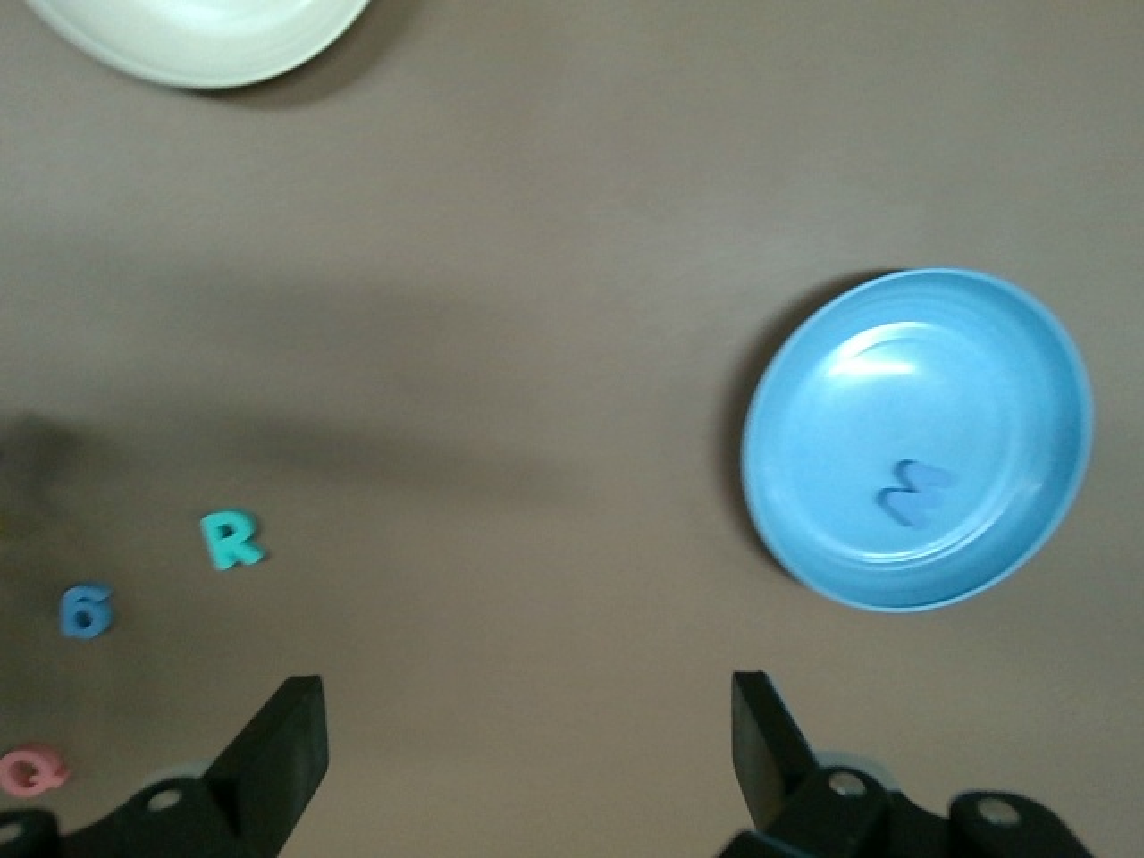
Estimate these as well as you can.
The width across the small blue foam letter near (227,528) works out to 1.1 inches.
To fit around the blue plate near (919,429), the fingers should spread 7.8 inches.
Measured from the camera, the blue plate near (919,429) is 15.8 inches away.
